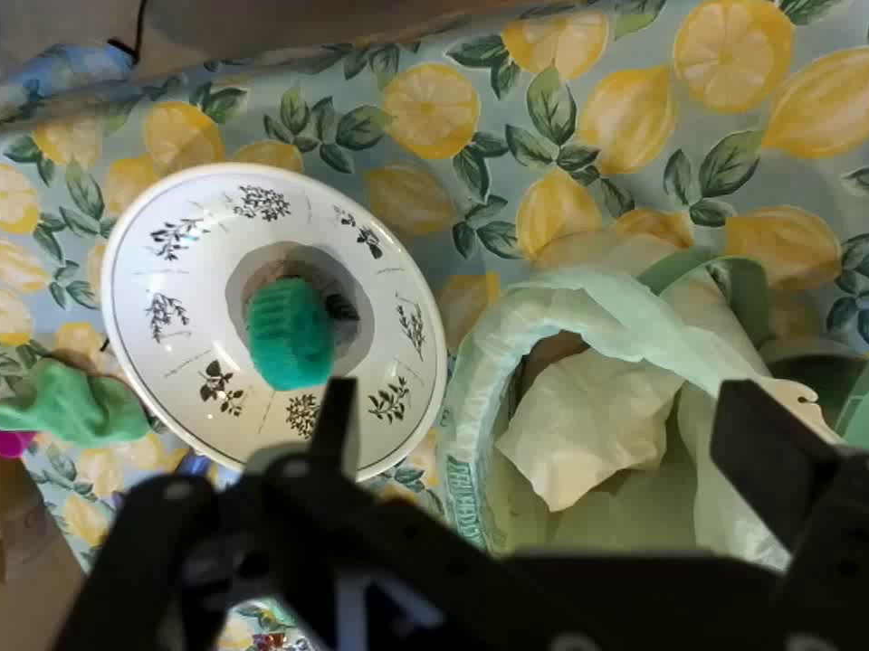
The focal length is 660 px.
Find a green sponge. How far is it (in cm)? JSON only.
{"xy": [291, 333], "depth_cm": 56.7}
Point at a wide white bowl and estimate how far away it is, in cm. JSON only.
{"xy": [238, 224], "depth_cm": 60.9}
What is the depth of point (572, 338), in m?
0.537
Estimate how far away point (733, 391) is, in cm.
15.2
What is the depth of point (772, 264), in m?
0.528
